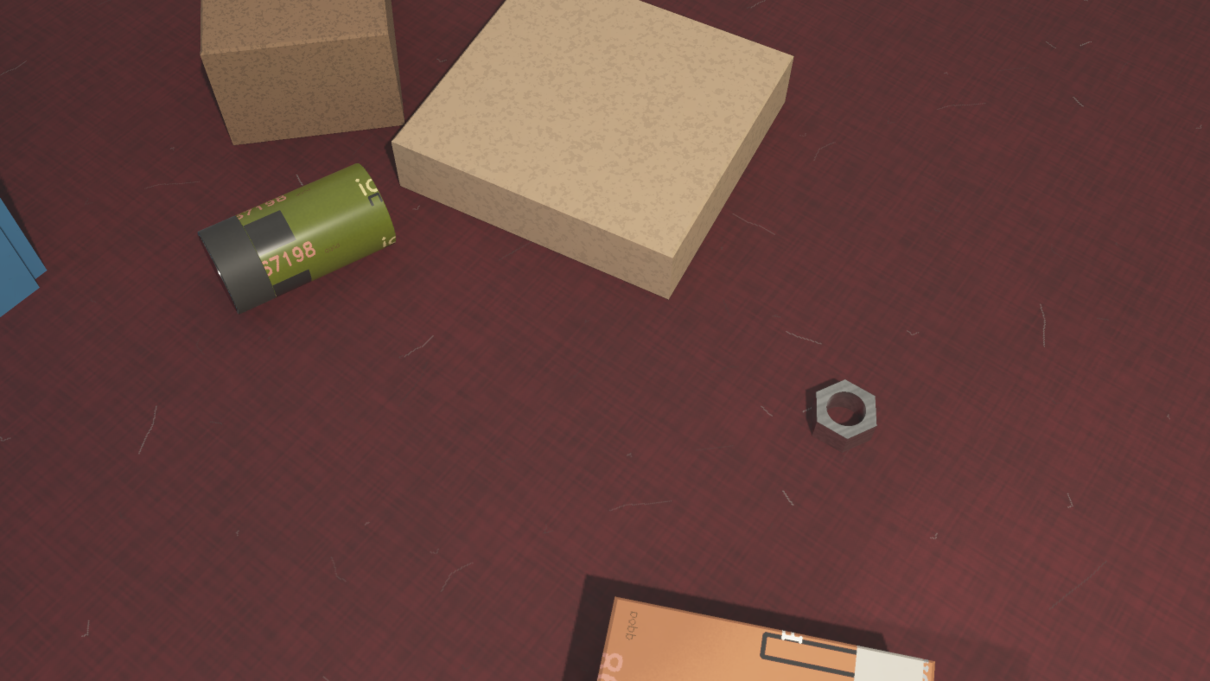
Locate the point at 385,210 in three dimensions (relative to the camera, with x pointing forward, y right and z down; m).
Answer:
(0.346, -0.063, -0.037)

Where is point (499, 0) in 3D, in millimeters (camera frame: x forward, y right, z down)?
(424, -37, -120)

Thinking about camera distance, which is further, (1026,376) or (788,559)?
(1026,376)

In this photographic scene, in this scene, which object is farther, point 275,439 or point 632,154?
point 632,154

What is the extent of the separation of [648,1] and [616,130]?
3.33 inches

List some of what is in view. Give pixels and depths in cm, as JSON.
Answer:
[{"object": "battery", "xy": [298, 237], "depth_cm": 33.8}]

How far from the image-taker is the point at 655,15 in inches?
15.32

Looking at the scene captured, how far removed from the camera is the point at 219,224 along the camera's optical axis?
339 mm

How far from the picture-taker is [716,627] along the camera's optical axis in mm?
271

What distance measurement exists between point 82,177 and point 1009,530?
0.970 feet

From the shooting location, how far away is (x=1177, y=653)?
0.986ft

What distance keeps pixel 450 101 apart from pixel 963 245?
163mm

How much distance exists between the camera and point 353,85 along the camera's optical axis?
373mm

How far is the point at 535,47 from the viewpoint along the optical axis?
38.1cm

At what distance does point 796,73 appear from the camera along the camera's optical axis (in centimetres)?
40.7

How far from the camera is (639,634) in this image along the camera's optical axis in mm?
270

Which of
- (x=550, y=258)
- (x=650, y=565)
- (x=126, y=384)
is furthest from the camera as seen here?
(x=550, y=258)

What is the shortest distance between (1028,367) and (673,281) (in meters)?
0.105
